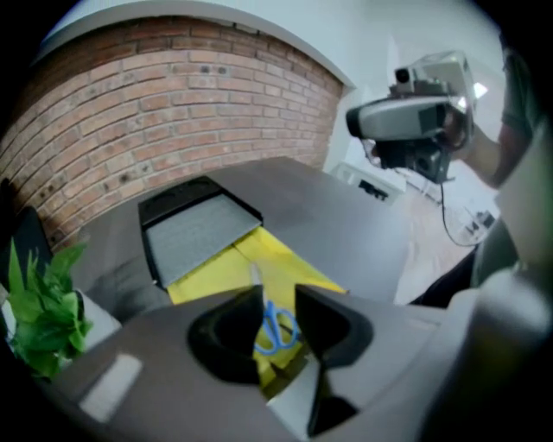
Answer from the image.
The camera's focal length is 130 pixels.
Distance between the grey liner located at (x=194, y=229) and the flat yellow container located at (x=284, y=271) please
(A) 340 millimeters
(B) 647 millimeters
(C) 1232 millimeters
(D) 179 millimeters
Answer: (D)
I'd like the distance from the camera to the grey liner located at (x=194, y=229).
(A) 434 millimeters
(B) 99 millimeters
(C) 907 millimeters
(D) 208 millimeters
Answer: (D)
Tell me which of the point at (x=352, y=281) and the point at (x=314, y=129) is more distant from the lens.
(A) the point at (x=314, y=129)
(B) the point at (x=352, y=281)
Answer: (A)
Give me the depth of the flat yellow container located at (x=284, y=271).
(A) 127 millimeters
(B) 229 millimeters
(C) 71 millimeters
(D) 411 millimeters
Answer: (B)
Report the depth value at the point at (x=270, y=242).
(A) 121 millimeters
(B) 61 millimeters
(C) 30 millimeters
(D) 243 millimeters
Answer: (D)
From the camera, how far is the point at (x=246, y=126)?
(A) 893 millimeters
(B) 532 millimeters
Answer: (B)
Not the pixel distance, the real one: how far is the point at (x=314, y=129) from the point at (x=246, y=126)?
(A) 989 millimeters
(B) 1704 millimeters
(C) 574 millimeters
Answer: (C)
